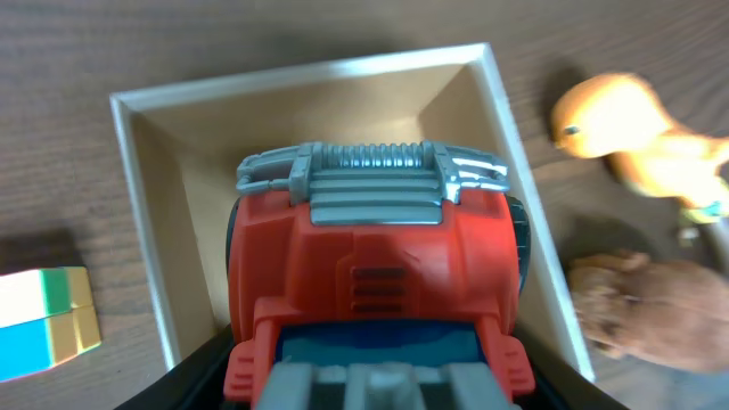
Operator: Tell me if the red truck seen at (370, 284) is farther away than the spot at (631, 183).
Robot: No
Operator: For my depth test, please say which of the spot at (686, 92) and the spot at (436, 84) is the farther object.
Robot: The spot at (686, 92)
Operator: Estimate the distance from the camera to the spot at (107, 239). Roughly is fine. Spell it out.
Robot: Twenty-four centimetres
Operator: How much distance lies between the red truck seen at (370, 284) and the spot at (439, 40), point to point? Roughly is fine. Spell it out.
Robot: Thirty-one centimetres
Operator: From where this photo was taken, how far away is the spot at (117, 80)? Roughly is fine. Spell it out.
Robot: Twenty-five centimetres
